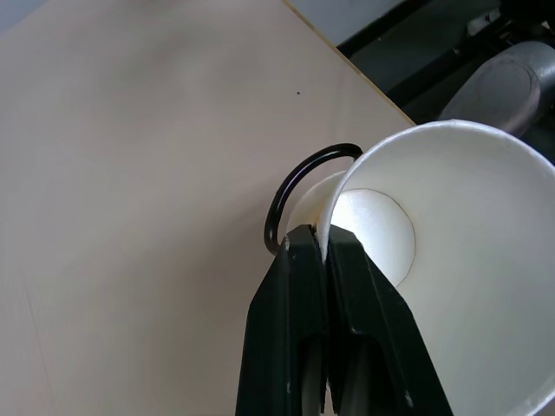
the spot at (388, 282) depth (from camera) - 6.8 cm
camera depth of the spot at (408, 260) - 15.1 cm
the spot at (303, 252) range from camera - 7.3 cm
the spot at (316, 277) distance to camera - 6.7 cm
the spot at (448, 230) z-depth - 13.3 cm
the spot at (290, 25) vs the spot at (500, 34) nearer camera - the spot at (290, 25)
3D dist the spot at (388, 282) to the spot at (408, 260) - 9.1 cm
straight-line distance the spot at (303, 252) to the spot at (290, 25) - 34.3 cm
